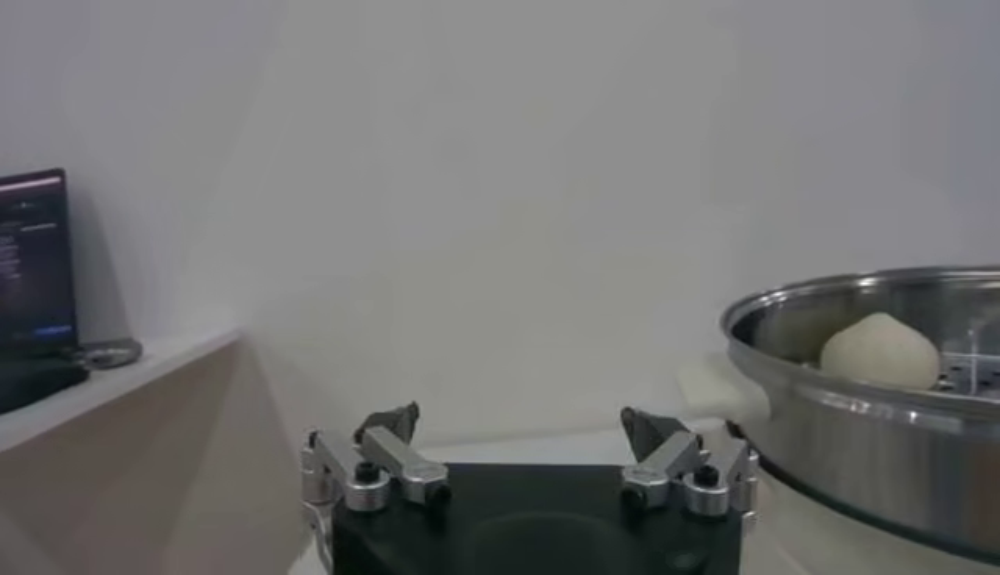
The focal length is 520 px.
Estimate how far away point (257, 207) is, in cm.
71.0
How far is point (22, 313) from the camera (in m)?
0.73
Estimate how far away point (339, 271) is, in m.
0.71
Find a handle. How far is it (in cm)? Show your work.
Position in the image: (724, 396)
Opposite edges: (680, 387), (761, 387)
Span in the image = 761 − 680 = 81 px
Real span ≈ 4.8 cm
Depth = focal length × real span ÷ span in the image = 520 × 4.8 ÷ 81 = 30.8 cm
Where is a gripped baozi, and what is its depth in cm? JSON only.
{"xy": [880, 352], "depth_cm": 38.8}
